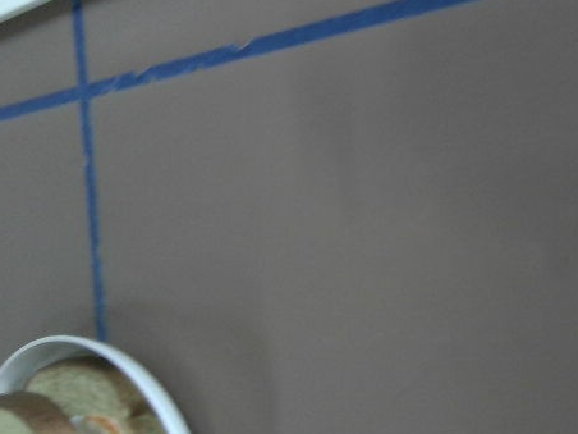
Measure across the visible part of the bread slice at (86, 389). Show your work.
Physical size ≈ 3.3 cm
Edge pixels: (85, 415), (88, 357)
Apparent size = sqrt((88 - 85)^2 + (415 - 357)^2) = 58 px
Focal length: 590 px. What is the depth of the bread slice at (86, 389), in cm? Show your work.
Distance from the camera = focal length * physical size / apparent size = 590 * 3.3 / 58 = 33.6 cm
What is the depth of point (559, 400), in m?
0.26
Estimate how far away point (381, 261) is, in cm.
30.2
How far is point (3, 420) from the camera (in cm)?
31.3
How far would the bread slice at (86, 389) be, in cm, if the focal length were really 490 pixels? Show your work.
Distance from the camera = focal length * physical size / apparent size = 490 * 3.3 / 58 = 27.9 cm
